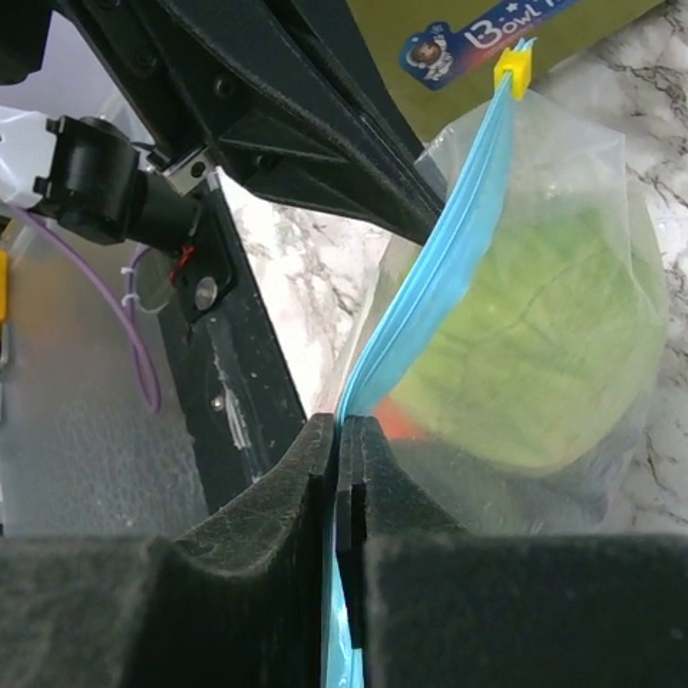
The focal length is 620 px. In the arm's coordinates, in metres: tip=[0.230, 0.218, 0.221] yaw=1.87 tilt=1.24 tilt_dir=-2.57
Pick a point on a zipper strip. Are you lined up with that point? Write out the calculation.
Zipper strip: pixel (435, 244)
Going straight down, the gripper lands at: (426, 438)
Gap right in the image ~ 0.029 m
Gap up in the image ~ 0.038 m
Image right, in the arm's axes = (cos(yaw), sin(yaw)) = (cos(1.87), sin(1.87)) = (-0.295, 0.956)
Image up, in the arm's axes = (-sin(yaw), cos(yaw)) = (-0.956, -0.295)
Move = gap right * image right + gap up * image up = 0.029 * (-0.295, 0.956) + 0.038 * (-0.956, -0.295) = (-0.045, 0.017) m
Target = tip + move = (0.230, 0.218) + (-0.045, 0.017) = (0.185, 0.235) m
Distance to move = sqrt((-0.045)**2 + 0.017**2) = 0.048 m
Lined up (within 0.02 m)? 0.048 >= 0.02, so no
